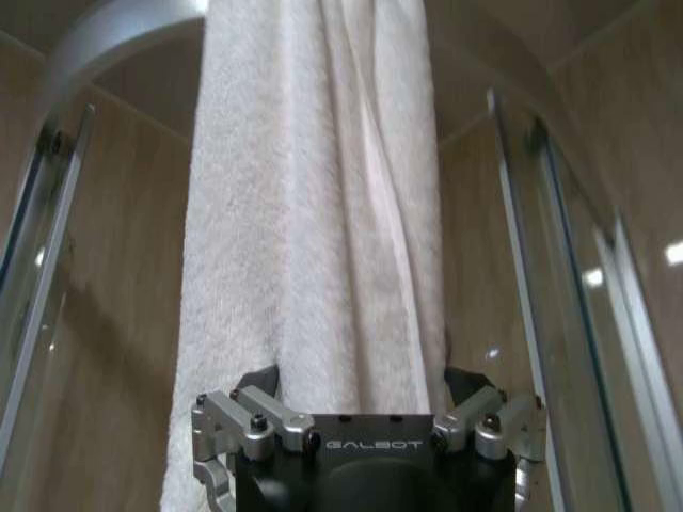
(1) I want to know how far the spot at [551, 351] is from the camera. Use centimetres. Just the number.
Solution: 39.3
